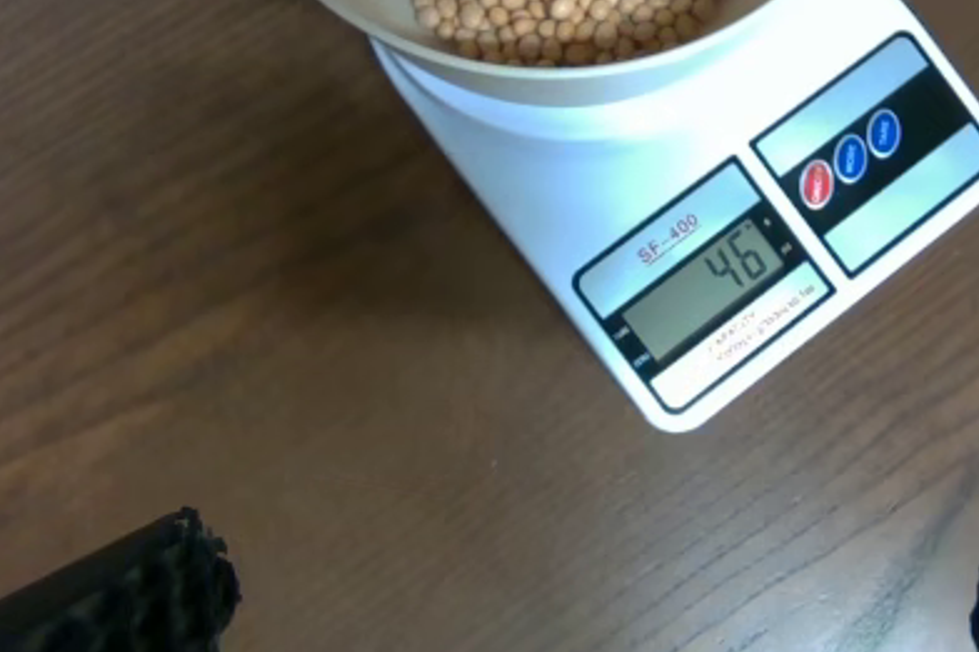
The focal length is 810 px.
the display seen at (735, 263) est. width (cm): 2
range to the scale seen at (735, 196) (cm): 26
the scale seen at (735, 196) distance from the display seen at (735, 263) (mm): 22
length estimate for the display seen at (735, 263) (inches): 2
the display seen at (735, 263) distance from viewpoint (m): 0.26
